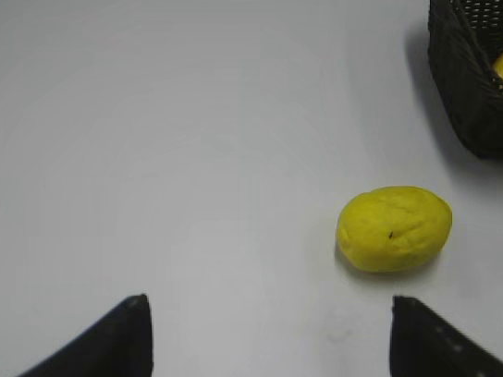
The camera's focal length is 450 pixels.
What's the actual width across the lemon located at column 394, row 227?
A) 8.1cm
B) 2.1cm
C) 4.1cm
A
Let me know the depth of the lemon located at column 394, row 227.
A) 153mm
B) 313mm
B
